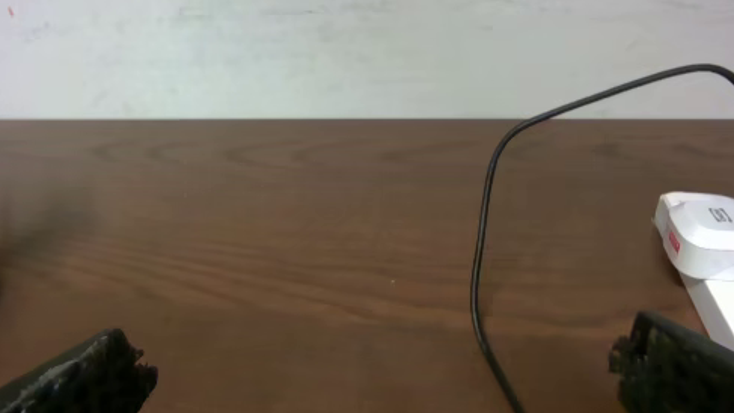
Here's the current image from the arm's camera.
The picture puts the point at (x=477, y=85) at a depth of 59 cm.
The picture puts the point at (x=662, y=172) at a depth of 45 cm.
The picture puts the point at (x=53, y=272) at a depth of 42 cm.
The picture puts the point at (x=314, y=272) at a depth of 38 cm.
The picture puts the point at (x=388, y=91) at a depth of 61 cm.
The picture puts the point at (x=398, y=192) at a depth of 47 cm.
The actual distance between the point at (x=477, y=85) and the point at (x=314, y=272) is close to 33 cm.
The camera sees the point at (x=56, y=232) at a depth of 47 cm.
